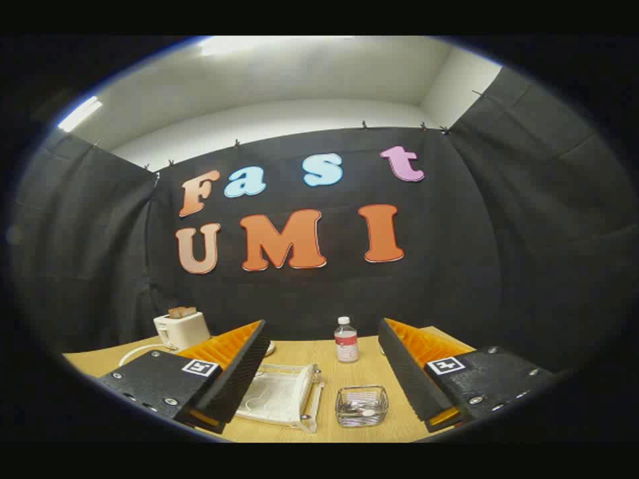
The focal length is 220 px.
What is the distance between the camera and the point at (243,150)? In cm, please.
roughly 96.5 centimetres
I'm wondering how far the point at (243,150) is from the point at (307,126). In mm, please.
roughly 477 millimetres
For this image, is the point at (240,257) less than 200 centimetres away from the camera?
yes
